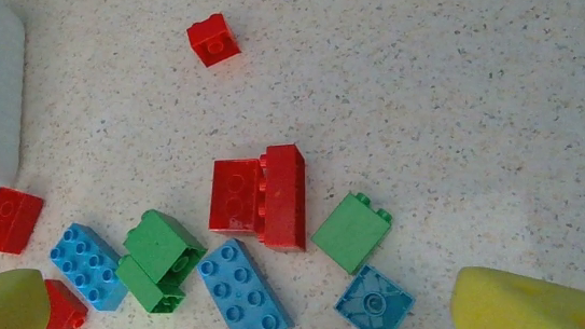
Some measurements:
What is the remaining forward travel for the fingers to reach the long blue brick @ column 245, row 296? Round it. Tell me briefly. -> Roughly 0.12 metres ahead of the tips.
Robot, how far forward along the gripper's axis is the lone red brick @ column 214, row 40 from your fingertips? Round it. Tell me briefly. -> Roughly 0.26 metres ahead of the tips.
Robot self-check: advance 0.3 metres in gripper direction; still short of the green brick @ column 352, row 231? True or false? -> False
Which way is the green brick @ column 352, row 231 from the fingertips, left or right, and how far? Round it. Tell me briefly. -> 0.06 metres right.
Looking at the gripper, is the lone red brick @ column 214, row 40 off to its left or its right? Answer in a sentence. -> For the lone red brick @ column 214, row 40, it's left.
